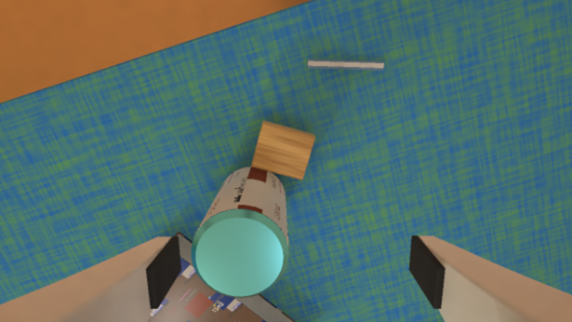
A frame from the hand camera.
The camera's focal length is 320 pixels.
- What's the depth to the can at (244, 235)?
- 212 mm
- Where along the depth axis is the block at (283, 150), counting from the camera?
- 302 mm
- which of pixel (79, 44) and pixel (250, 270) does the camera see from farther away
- pixel (79, 44)
